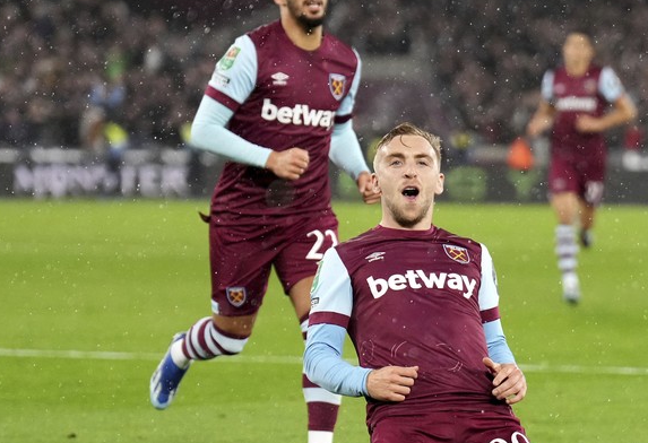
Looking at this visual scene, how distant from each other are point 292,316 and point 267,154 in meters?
14.8

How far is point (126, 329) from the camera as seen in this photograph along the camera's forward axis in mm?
28346

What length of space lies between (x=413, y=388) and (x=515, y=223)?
45625 mm

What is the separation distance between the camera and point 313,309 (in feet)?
40.1

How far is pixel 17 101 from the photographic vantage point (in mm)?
74815

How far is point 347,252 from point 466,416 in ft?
2.94

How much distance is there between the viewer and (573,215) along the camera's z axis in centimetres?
3356

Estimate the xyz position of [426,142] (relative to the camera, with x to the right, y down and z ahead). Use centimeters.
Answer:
(37, -28, 1212)

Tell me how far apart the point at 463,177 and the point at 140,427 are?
50.2 meters

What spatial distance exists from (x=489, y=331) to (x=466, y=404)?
73 centimetres

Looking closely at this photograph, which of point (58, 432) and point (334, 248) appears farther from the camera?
point (58, 432)

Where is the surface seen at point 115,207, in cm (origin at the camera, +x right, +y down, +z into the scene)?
(-398, -27, 6419)

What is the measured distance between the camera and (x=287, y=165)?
52.6 ft

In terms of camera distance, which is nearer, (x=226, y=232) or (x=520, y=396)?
(x=520, y=396)

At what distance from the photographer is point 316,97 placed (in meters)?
16.7

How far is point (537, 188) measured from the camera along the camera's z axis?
2688 inches

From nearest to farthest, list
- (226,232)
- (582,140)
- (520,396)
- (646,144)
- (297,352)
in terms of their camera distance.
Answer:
(520,396), (226,232), (297,352), (582,140), (646,144)

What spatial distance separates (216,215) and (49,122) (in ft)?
183

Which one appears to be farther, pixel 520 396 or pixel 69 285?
pixel 69 285

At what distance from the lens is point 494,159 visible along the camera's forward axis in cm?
7207

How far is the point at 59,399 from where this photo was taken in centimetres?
2041

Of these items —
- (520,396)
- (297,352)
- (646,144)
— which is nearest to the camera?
(520,396)

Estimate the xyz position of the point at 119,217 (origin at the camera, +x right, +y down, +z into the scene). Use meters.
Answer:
(-3.57, -0.07, 58.51)
